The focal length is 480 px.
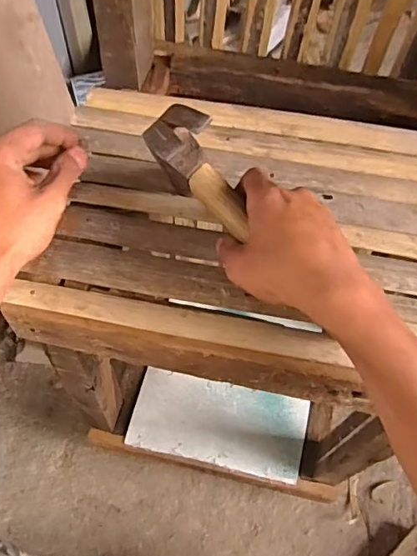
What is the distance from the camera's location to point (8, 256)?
34.7 centimetres

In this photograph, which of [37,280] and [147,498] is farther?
[147,498]

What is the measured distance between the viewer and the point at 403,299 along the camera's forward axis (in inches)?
15.62

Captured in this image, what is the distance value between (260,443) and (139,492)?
9.68 inches

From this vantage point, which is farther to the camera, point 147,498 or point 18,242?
point 147,498

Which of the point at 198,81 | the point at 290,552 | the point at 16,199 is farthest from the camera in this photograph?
the point at 290,552

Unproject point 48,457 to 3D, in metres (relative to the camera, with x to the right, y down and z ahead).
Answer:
(-0.298, 0.333, 0.837)

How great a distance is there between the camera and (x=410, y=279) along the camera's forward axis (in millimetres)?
409

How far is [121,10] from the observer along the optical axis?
0.48 meters

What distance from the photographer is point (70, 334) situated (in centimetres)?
40.2

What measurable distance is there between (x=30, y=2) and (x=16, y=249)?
0.77 meters

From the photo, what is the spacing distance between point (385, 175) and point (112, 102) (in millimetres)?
277

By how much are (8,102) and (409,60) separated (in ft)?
2.21

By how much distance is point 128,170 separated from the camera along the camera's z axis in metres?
0.47

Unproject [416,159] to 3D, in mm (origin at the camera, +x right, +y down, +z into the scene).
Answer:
(186, -102, 479)

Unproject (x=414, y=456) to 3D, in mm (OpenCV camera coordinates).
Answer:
(123, 108, 286)

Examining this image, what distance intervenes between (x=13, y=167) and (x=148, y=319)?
14.8 centimetres

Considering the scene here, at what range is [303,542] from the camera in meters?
0.76

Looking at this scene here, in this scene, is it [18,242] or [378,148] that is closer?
[18,242]

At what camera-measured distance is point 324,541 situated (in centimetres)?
77.4

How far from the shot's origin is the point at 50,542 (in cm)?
75.2

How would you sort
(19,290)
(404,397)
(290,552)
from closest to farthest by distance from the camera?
(404,397) < (19,290) < (290,552)

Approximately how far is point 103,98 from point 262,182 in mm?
249
